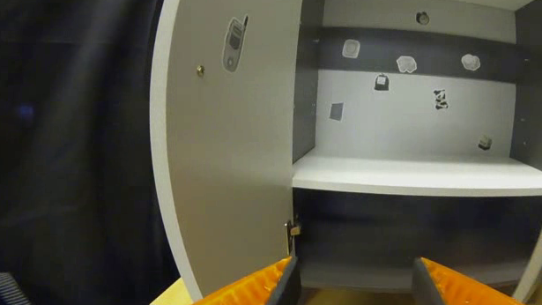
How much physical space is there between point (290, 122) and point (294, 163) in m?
0.143

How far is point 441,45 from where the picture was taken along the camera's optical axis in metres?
0.503

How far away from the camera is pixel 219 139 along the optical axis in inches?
7.96

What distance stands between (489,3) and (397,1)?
0.226m

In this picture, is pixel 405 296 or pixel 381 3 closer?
pixel 405 296

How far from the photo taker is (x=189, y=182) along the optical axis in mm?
170

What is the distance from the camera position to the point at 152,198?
2.573 ft

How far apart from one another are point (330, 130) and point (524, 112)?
0.455 m

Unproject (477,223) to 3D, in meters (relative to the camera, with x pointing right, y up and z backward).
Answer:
(0.444, -0.192, -0.485)

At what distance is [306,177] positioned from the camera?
1.274ft

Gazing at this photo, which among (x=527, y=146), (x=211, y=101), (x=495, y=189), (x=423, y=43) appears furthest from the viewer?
(x=423, y=43)

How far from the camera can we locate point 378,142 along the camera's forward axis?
23.82 inches

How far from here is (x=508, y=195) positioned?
277mm

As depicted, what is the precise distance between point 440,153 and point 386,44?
31.6cm

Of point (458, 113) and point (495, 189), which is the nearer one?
point (495, 189)

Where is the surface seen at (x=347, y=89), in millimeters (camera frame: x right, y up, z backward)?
(170, 164, -607)

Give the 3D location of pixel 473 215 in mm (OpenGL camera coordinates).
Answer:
(446, -174, -502)

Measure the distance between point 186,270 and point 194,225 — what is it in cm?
3.7

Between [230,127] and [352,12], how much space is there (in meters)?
0.537

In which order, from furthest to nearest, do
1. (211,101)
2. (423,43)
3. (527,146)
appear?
(423,43) → (527,146) → (211,101)

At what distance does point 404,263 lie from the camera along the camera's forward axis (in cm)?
41.1

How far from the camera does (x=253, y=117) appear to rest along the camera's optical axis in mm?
252

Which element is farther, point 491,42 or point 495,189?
point 491,42
